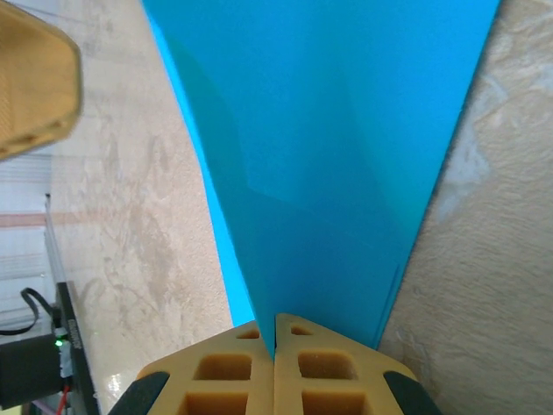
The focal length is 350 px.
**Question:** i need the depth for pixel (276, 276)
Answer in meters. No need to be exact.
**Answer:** 0.09m, roughly.

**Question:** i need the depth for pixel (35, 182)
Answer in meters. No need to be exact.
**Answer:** 0.56m, roughly.

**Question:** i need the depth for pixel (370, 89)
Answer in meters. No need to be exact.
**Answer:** 0.07m, roughly.

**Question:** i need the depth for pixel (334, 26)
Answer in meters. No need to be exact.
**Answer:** 0.08m, roughly.

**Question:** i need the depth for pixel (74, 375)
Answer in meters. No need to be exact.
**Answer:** 0.35m, roughly.

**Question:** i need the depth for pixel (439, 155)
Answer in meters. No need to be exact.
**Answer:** 0.06m, roughly.

